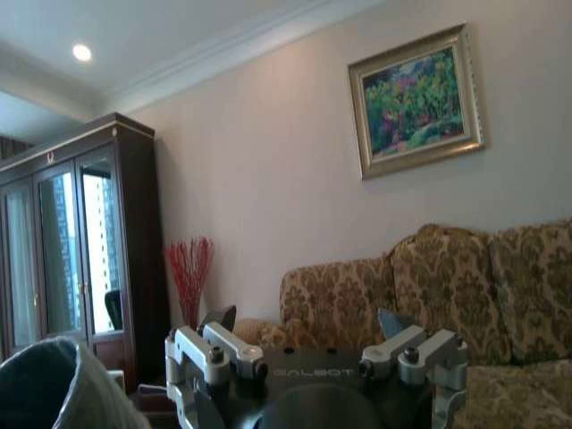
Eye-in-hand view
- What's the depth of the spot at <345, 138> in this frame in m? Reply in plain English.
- The distance from the camera to the spot at <345, 138> is 2.19 m.
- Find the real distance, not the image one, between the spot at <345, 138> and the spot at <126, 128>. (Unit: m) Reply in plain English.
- The straight-line distance between the spot at <345, 138> and the spot at <126, 128> is 1.79 m.
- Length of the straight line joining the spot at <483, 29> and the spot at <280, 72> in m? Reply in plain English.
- The straight-line distance between the spot at <483, 29> and the spot at <280, 72> is 1.44 m.
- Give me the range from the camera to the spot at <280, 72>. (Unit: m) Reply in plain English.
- The z-distance from the camera to the spot at <280, 72> is 2.37 m.
